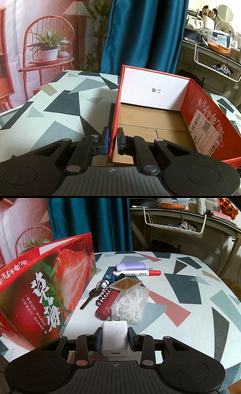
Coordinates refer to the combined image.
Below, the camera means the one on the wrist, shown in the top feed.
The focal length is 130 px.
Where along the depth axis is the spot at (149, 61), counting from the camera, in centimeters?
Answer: Approximately 67 centimeters.
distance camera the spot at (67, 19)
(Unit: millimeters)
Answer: Approximately 815 millimeters.
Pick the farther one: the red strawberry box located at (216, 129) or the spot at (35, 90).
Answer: The spot at (35, 90).
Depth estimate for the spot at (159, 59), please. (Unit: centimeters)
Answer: Approximately 65 centimeters.
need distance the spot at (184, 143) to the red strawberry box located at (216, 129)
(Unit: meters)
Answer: Approximately 0.11 meters.
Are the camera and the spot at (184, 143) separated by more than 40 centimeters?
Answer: Nope.
